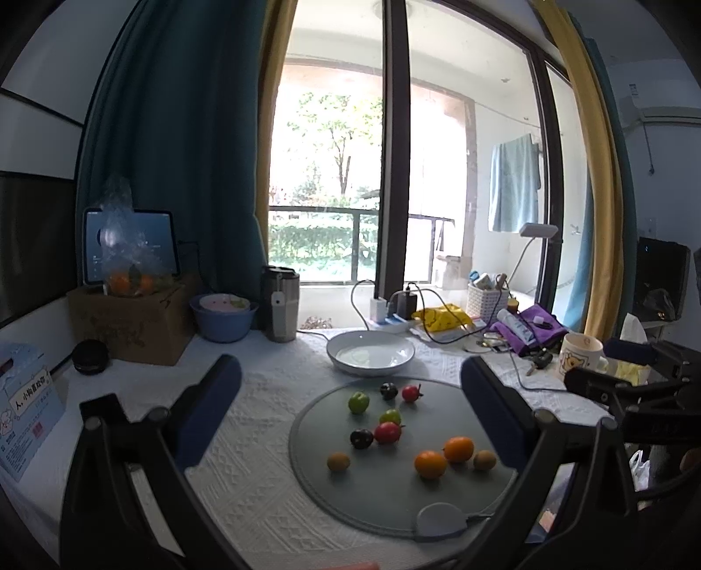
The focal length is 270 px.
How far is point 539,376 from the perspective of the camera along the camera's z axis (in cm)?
41.8

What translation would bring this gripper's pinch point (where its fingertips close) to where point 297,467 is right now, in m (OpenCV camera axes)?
(-0.058, 0.175, 0.119)

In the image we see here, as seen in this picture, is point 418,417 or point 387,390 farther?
point 387,390

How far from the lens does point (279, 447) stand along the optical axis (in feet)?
0.92

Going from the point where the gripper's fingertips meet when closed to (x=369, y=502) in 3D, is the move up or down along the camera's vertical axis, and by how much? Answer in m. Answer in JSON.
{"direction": "down", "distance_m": 0.189}

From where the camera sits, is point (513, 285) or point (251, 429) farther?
point (513, 285)

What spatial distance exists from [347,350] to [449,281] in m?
2.03

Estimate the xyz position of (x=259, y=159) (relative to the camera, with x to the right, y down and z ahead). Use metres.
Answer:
(-0.196, -0.270, 0.521)

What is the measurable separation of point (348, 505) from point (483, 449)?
18.9 cm

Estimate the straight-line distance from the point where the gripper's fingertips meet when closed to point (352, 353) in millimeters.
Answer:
432

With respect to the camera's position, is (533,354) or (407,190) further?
(407,190)

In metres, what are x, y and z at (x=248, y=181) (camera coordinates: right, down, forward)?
(-0.209, -0.211, 0.503)

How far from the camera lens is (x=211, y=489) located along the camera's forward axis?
0.19 m

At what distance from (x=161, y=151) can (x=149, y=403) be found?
0.55 m

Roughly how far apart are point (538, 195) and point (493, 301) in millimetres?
1294

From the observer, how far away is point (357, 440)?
283mm

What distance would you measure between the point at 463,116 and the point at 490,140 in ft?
1.14

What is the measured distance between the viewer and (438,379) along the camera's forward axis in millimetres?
455

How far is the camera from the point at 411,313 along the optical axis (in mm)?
698

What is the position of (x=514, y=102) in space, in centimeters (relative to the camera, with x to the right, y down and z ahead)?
(149.7, -163.2, 166.2)

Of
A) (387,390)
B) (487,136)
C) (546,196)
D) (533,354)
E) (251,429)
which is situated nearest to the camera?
(251,429)

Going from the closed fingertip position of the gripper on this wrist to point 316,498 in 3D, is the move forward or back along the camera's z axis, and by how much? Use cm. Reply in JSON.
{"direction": "forward", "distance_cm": 7.8}

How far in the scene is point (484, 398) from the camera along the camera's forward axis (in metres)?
0.09

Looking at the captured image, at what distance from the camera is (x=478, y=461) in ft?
0.76

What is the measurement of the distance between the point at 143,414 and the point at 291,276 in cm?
40.4

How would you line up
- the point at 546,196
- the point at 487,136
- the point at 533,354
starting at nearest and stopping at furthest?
1. the point at 533,354
2. the point at 546,196
3. the point at 487,136

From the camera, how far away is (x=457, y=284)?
2.35 metres
